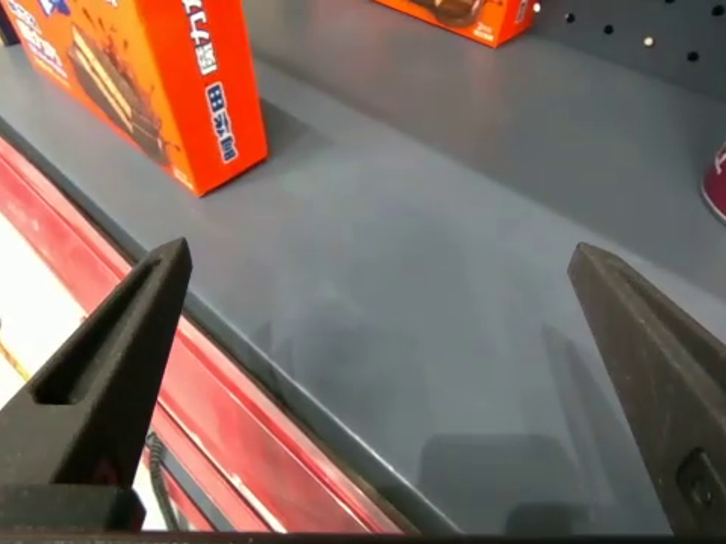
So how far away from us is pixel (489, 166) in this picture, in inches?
10.3 in

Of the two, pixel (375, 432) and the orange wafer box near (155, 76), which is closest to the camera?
pixel (375, 432)

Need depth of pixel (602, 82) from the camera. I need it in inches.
12.6 in

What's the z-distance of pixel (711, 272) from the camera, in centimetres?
22.1 cm

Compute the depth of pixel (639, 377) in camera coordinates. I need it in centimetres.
9.6 cm

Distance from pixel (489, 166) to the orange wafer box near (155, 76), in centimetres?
16.6 cm

